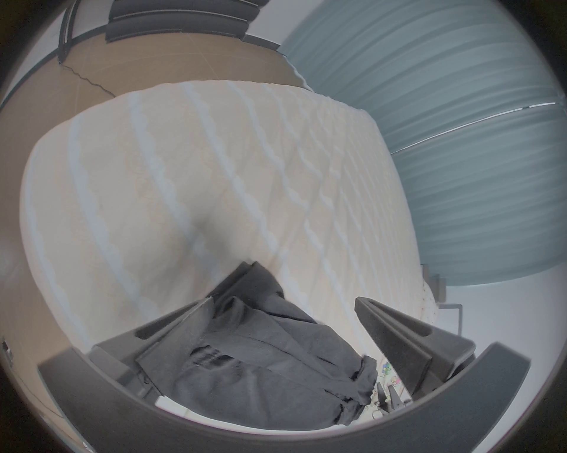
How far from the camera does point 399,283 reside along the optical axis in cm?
53.9

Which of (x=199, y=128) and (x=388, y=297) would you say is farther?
(x=388, y=297)

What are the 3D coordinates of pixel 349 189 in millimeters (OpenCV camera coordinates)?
(163, -93, 356)

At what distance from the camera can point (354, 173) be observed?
39.9 centimetres

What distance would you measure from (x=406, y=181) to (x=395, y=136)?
416 mm

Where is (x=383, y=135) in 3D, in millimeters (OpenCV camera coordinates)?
(886, -812, 1086)

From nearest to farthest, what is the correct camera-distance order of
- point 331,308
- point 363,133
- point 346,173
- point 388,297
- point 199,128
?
1. point 199,128
2. point 331,308
3. point 346,173
4. point 388,297
5. point 363,133

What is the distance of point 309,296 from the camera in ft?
0.727

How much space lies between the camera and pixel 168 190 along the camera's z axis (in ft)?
0.432

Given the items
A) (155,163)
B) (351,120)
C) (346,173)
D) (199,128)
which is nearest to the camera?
(155,163)

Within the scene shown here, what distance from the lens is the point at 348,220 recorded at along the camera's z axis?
1.065 ft

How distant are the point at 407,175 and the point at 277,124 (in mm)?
1440

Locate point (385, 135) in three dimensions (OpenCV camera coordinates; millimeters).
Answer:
(900, -806, 1076)

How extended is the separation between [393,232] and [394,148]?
40.38 inches

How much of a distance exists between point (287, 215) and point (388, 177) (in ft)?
2.435

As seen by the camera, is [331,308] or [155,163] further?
[331,308]

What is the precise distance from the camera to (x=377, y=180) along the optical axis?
525 mm

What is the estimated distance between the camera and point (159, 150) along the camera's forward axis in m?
0.126

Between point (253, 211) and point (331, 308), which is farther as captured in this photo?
point (331, 308)

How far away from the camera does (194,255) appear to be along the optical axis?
140 millimetres

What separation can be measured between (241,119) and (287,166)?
103 mm

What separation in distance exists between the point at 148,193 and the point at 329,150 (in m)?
0.356

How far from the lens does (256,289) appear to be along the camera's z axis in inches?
6.44
